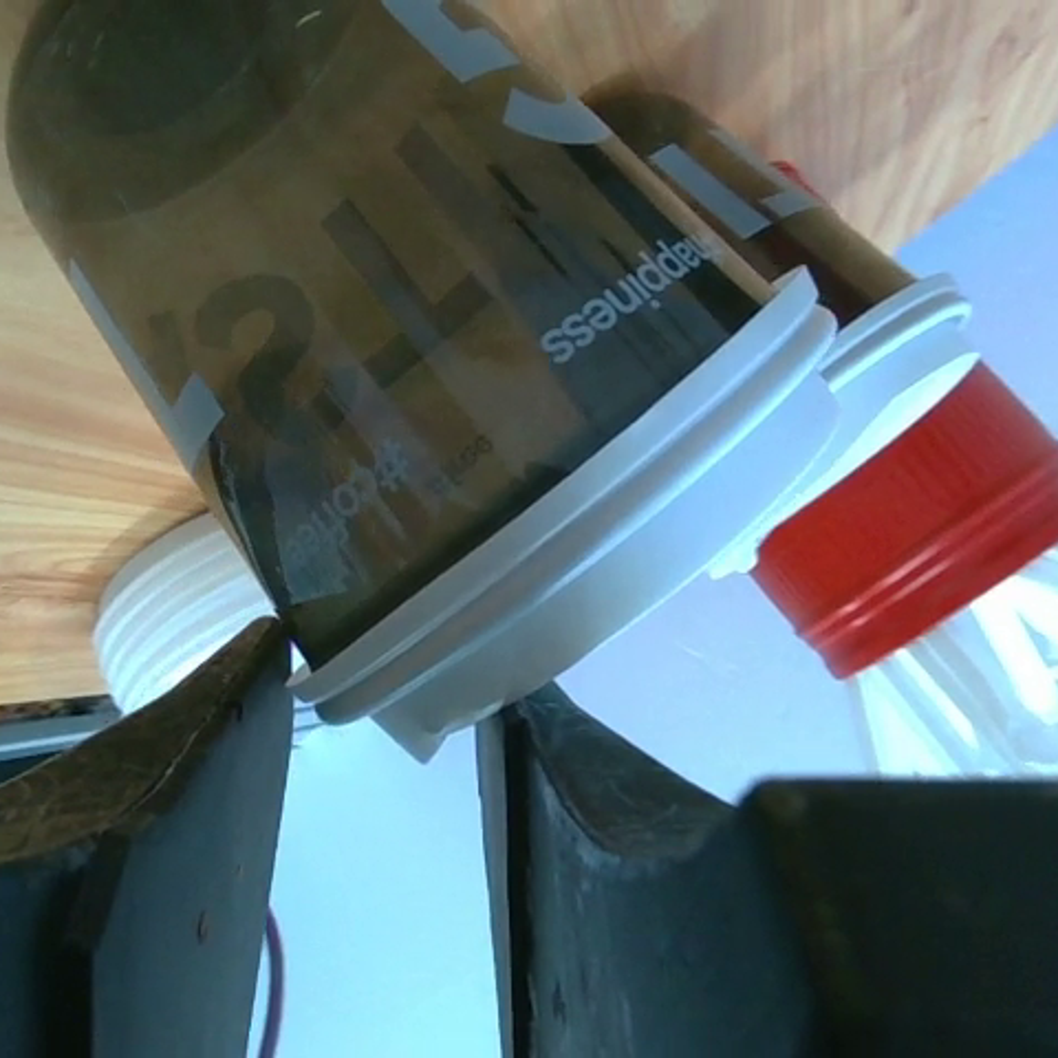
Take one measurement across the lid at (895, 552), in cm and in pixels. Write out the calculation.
Real span ≈ 9.7 cm
Opposite edges: (798, 632), (1046, 431)
Span in the image = √((1046 - 798)² + (632 - 431)²) = 319 px
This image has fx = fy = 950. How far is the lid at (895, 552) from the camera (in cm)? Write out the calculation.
Distance from the camera = focal length × real span / span in the image = 950 × 9.7 / 319 = 28.9 cm
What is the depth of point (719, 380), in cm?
9.9
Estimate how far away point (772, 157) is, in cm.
32.2
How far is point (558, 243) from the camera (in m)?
0.11
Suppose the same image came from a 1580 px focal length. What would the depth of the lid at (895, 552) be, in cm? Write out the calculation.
Distance from the camera = focal length × real span / span in the image = 1580 × 9.7 / 319 = 48.0 cm
